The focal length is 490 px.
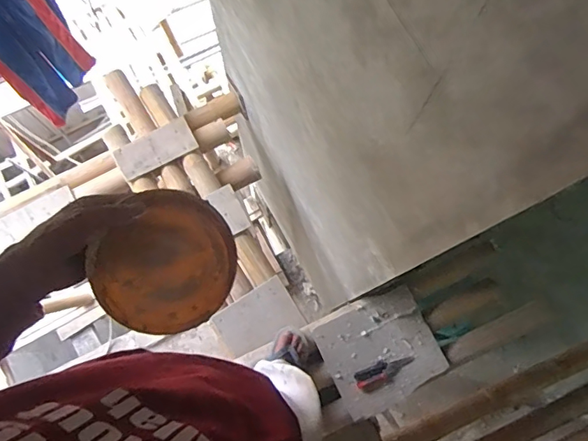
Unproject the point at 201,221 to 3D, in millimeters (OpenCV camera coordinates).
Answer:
(-100, 1, 528)

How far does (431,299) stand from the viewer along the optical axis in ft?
5.422

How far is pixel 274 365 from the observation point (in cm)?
122.6

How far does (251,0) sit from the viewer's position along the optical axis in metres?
1.021

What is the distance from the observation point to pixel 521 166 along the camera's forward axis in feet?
1.323

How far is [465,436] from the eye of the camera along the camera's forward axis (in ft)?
5.663

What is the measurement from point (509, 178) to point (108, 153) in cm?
153.2

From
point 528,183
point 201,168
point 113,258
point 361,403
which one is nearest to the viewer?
point 528,183

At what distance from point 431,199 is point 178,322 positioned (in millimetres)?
342

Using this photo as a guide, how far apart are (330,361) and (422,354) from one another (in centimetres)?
28.0

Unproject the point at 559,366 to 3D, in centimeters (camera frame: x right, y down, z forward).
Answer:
(92.1, 50.7, 169.9)

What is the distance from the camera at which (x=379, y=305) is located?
1.518 m

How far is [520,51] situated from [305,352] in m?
1.233

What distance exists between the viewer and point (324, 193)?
1.318 m

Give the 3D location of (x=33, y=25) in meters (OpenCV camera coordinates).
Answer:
(-1.003, -0.750, 1.886)

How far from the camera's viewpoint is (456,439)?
5.664 ft

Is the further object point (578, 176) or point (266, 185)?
point (266, 185)

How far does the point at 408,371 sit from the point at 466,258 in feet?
1.469

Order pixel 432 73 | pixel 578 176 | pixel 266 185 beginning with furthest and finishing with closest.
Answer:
pixel 266 185, pixel 432 73, pixel 578 176

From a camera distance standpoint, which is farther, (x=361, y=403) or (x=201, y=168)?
(x=201, y=168)

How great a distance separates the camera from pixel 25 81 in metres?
1.927

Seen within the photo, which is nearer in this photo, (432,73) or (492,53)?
(492,53)

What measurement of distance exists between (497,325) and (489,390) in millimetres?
375
